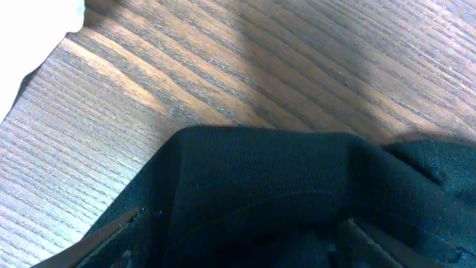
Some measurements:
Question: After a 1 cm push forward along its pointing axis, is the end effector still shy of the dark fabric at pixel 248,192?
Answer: yes

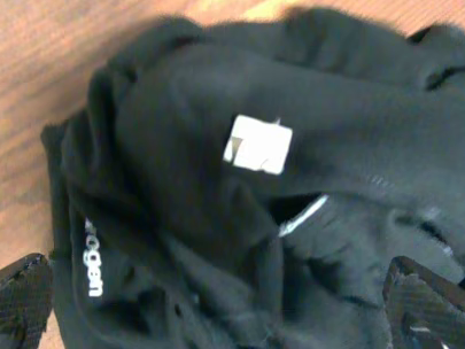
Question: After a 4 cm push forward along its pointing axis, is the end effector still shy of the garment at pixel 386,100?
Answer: yes

